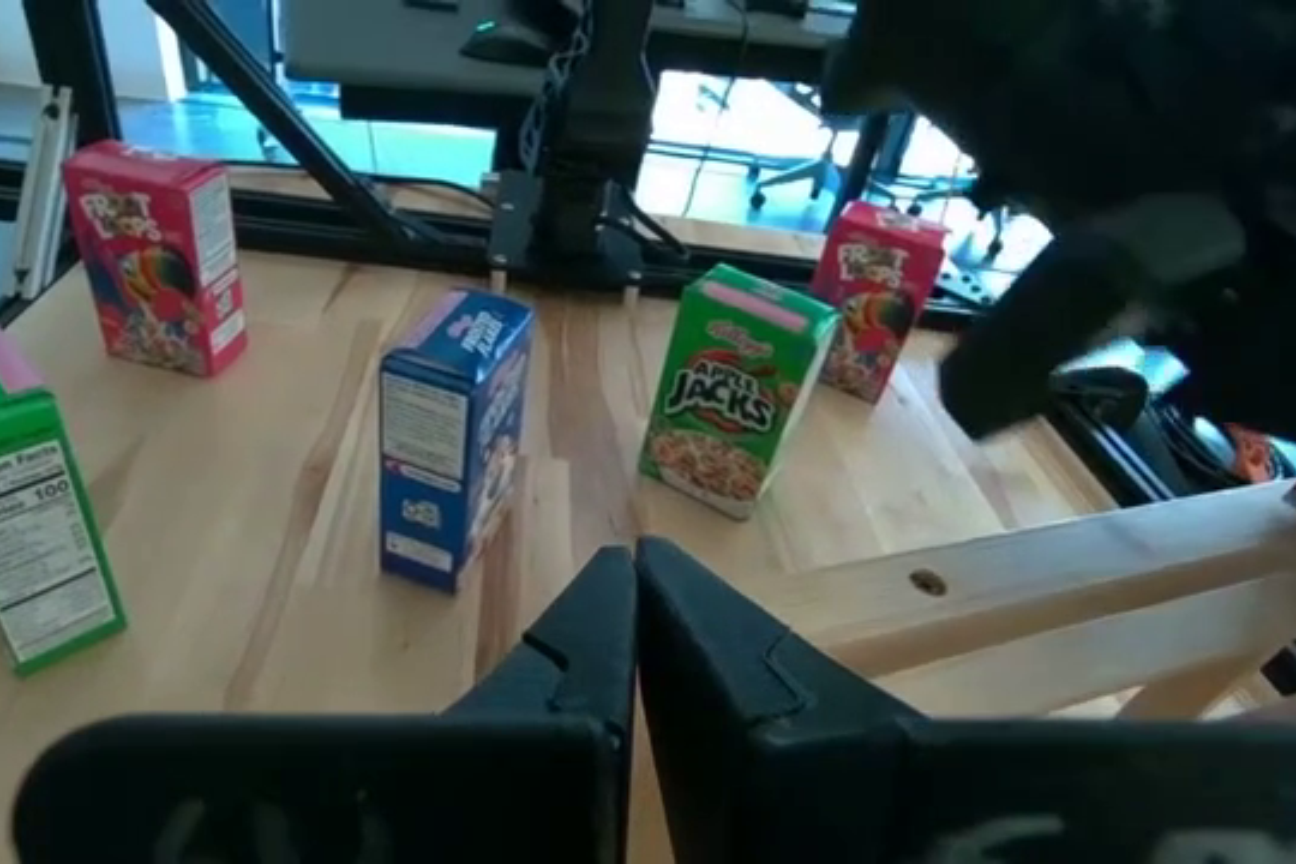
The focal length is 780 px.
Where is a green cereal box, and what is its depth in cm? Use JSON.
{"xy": [754, 332], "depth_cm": 38.4}
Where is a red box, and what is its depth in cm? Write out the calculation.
Pixel: (152, 219)
Opposite edges: (141, 151), (172, 367)
Size in the image = sqrt((172 - 141)**2 + (367 - 151)**2) = 218 px
Physical size ~ 12.4 cm
Distance from the camera = focal length * physical size / size in the image = 780 * 12.4 / 218 = 44.4 cm
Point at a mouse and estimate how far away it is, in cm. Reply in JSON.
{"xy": [510, 44], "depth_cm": 94.0}
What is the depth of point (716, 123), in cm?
336.8
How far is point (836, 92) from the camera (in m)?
0.257
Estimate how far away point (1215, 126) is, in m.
0.172
